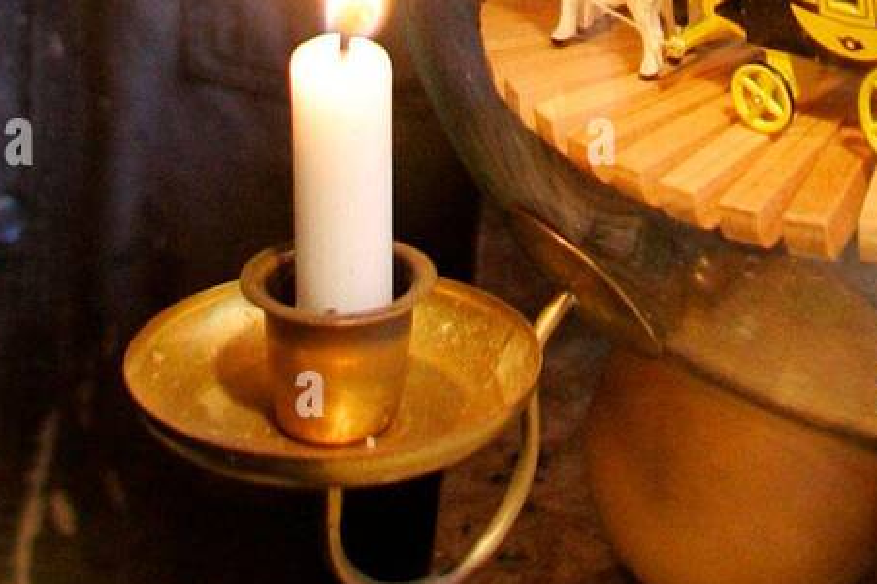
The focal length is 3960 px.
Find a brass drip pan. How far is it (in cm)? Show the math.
Pixel: (235, 389)
Endpoints: (134, 394), (532, 385)
Apparent size = √((532 - 134)² + (394 - 385)²) = 398 px
Real size ≈ 6.4 cm
Distance = focal length · real size / apparent size = 3960 · 6.4 / 398 = 63.7 cm
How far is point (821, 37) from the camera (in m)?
0.584
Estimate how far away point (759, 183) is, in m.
0.588
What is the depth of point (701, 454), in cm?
69.4
